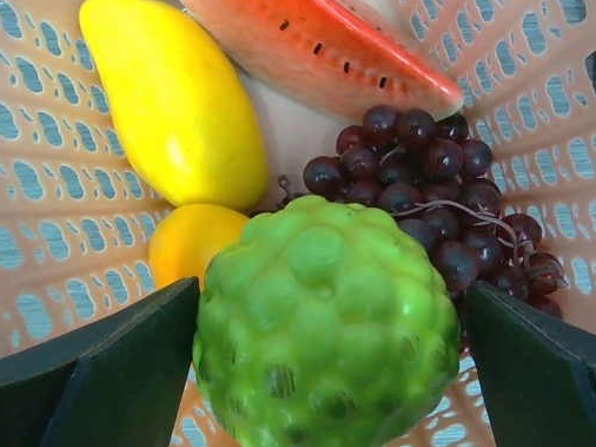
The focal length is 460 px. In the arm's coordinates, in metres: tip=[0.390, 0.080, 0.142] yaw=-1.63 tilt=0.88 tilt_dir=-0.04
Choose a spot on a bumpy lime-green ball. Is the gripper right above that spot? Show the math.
Bumpy lime-green ball: pixel (326, 349)
Spot straight below the gripper: (330, 289)
Gap right in the image ≈ 0.001 m
Gap up in the image ≈ -0.009 m
Image right, in the arm's axes = (cos(yaw), sin(yaw)) = (cos(-1.63), sin(-1.63)) = (-0.059, -0.998)
Image up, in the arm's axes = (-sin(yaw), cos(yaw)) = (0.998, -0.059)
Move = gap right × image right + gap up × image up = 0.001 × (-0.059, -0.998) + (-0.009) × (0.998, -0.059) = (-0.009, 0.000) m
Target = tip + move = (0.390, 0.080) + (-0.009, 0.000) = (0.381, 0.080) m
Distance to move = √((-0.009)² + 0.000²) = 0.009 m
Lined up (within 0.02 m)? 0.009 < 0.02, so yes
